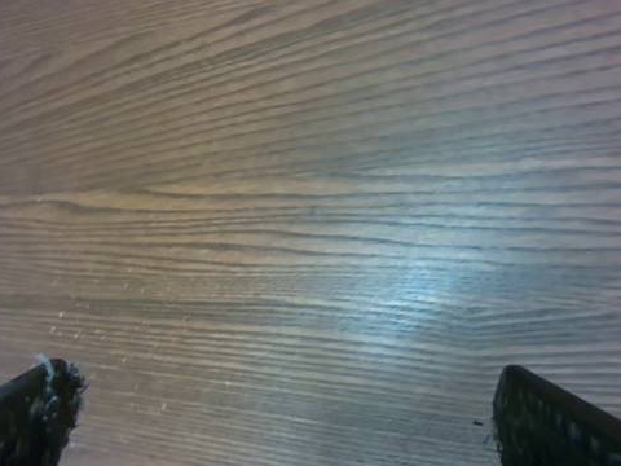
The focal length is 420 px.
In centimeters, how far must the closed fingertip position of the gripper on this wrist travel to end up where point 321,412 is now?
13.4

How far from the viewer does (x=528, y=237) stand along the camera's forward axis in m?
0.205

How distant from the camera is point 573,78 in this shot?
0.704 feet

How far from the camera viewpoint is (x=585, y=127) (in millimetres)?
209

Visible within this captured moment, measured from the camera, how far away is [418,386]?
0.205 m

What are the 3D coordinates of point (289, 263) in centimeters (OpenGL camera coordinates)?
(-1.2, -1.7, -23.6)

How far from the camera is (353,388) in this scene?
21.3 cm

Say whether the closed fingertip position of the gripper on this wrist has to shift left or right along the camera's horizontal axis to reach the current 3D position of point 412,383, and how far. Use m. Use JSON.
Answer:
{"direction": "right", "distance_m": 0.054}

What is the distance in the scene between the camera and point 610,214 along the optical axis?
0.650 feet

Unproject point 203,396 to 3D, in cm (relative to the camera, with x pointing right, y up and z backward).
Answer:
(-6.0, -9.2, -23.4)

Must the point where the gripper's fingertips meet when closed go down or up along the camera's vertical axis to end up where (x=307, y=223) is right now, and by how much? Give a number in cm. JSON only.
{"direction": "up", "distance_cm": 4.0}

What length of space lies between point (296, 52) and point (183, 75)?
0.269 ft

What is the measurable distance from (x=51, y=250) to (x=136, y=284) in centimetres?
7.8

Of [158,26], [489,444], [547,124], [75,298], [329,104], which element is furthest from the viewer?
[158,26]

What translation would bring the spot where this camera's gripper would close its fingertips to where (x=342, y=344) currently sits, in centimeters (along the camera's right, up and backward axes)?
(2.1, -2.4, -12.4)

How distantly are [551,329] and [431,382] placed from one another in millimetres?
60

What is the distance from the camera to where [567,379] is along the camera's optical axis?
0.190 m

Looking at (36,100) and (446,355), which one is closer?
(446,355)

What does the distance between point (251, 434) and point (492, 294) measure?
14.3cm

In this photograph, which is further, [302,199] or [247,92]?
[247,92]

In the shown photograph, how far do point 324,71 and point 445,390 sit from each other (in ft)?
0.619

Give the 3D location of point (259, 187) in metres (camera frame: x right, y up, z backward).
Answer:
(-0.031, 0.027, -0.250)

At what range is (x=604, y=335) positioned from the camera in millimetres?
189

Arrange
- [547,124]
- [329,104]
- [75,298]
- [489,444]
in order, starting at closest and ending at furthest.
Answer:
[489,444] < [547,124] < [329,104] < [75,298]

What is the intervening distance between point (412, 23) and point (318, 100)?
0.226 ft

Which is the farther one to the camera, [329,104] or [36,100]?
[36,100]

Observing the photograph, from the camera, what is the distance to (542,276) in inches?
7.90
